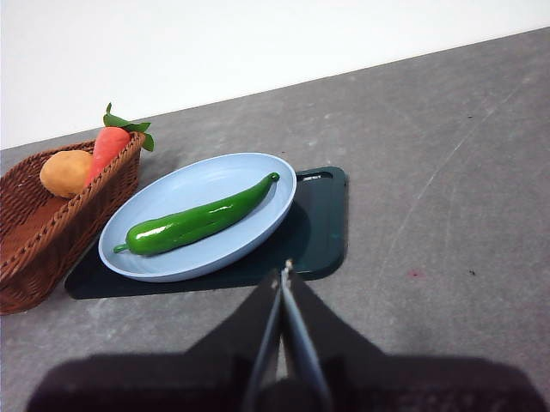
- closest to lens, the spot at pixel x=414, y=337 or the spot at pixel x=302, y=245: spot at pixel x=414, y=337
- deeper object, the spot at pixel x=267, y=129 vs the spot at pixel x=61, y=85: spot at pixel x=61, y=85
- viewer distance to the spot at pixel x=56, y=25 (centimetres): 71.5
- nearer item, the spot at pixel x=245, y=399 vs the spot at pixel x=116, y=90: spot at pixel x=245, y=399
